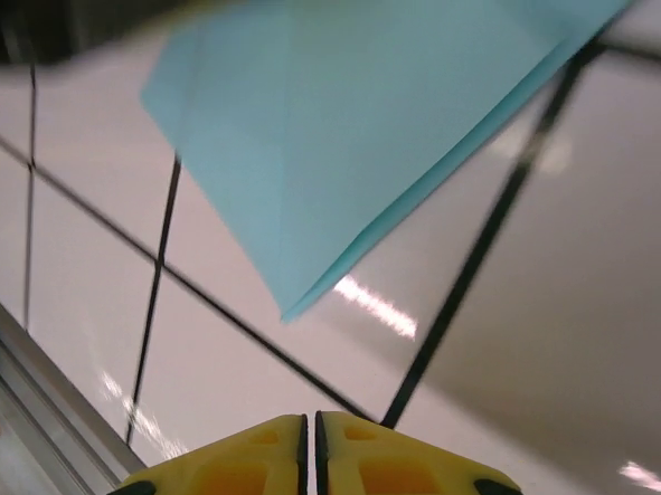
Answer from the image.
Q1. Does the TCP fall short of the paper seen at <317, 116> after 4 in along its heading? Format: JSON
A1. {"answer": false}

